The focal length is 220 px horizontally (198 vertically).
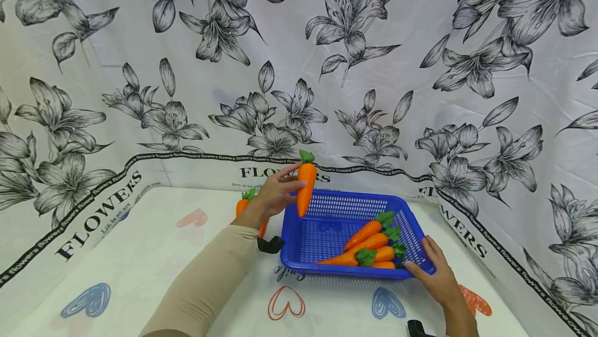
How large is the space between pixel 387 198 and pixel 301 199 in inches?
13.00

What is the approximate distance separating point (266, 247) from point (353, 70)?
0.49 meters

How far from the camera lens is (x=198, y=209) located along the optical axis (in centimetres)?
67.2

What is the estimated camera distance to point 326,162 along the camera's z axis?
665 millimetres

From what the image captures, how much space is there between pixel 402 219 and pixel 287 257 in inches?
13.90

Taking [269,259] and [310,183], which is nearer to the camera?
[310,183]

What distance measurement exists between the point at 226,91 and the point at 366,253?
0.56m

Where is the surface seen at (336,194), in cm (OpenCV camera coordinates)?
(9.8, 9.0, 68.6)

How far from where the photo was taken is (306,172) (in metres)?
0.49

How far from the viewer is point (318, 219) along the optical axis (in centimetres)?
68.1

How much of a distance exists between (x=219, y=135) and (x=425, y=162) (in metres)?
0.63

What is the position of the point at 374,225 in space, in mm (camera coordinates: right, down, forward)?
(202, 183, 640)

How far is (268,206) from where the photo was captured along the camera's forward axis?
44.1 cm

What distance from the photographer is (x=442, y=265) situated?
46.1 cm

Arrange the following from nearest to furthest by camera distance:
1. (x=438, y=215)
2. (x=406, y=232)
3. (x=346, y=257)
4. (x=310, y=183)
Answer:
1. (x=310, y=183)
2. (x=346, y=257)
3. (x=406, y=232)
4. (x=438, y=215)

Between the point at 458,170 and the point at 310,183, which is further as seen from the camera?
the point at 458,170

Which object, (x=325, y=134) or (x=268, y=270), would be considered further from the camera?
(x=325, y=134)

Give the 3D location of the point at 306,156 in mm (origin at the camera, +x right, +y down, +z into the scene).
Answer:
(3, -33, 529)

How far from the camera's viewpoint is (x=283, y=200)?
47.3cm

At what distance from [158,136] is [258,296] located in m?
0.55

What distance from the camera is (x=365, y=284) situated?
526 mm

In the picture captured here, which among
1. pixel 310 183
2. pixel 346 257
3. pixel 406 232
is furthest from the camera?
pixel 406 232

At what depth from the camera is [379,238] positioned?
600 mm
